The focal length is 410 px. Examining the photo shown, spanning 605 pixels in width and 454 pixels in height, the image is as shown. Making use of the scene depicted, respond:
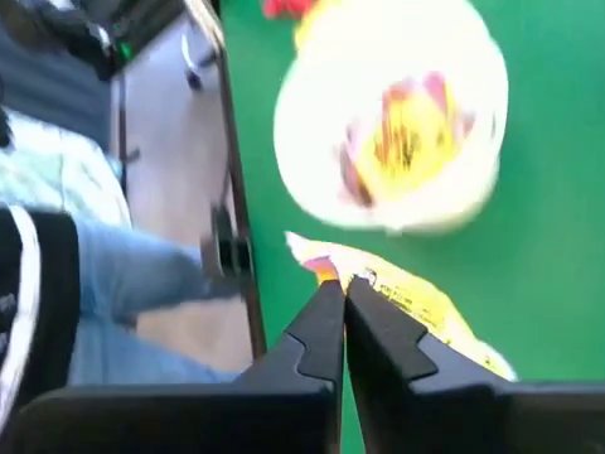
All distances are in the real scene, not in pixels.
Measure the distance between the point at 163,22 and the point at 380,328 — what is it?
68.7 centimetres

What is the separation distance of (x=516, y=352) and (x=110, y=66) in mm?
726

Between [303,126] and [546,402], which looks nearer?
[546,402]

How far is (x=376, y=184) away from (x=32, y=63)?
2475mm

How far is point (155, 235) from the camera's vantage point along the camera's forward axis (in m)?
1.957

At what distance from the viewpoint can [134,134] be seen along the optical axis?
227.8 centimetres

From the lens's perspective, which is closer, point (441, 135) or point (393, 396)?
point (393, 396)

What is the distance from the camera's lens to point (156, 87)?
223.3 cm

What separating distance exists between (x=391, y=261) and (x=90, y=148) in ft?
7.415

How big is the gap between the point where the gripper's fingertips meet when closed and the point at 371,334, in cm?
3.5

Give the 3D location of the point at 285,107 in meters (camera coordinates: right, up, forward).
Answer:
(-0.012, 0.085, 0.293)

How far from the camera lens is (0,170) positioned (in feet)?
6.088

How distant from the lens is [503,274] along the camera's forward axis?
0.290 meters

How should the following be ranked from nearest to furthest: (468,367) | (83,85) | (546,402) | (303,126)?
(546,402)
(468,367)
(303,126)
(83,85)

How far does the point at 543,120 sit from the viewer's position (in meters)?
0.297

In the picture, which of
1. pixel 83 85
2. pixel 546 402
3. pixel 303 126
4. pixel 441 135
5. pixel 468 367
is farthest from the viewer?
pixel 83 85

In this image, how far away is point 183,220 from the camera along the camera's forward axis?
6.060 feet

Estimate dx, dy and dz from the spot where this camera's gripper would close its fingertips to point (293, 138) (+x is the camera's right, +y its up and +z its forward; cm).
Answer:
(-1.9, 8.3, 18.9)

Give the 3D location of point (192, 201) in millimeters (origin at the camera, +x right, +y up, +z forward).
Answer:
(-492, 116, 1839)

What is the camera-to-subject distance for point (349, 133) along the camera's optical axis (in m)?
0.324

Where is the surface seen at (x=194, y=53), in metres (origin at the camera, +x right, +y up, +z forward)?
(-0.543, 0.875, 2.065)

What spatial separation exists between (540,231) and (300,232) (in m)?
0.208

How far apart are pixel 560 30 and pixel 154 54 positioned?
241.5cm

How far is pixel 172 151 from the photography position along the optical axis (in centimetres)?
201.7

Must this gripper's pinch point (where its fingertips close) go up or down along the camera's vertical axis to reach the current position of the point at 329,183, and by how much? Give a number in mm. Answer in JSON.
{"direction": "up", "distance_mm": 52}

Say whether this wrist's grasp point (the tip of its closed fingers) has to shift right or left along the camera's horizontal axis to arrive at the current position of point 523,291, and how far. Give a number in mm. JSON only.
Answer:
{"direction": "right", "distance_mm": 141}

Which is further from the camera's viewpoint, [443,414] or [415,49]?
[415,49]
